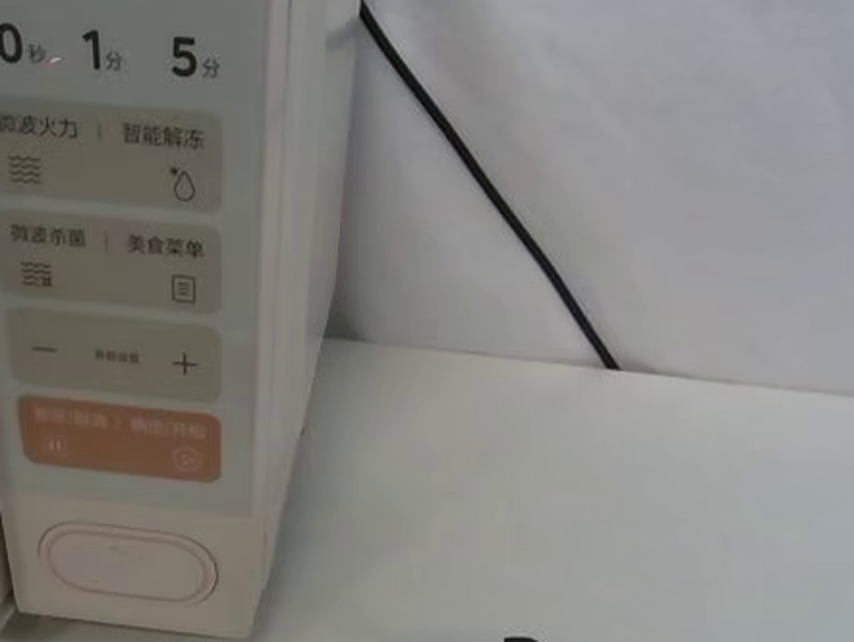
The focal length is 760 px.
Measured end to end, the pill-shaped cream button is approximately 2 inches.
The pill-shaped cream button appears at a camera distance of 10 inches.
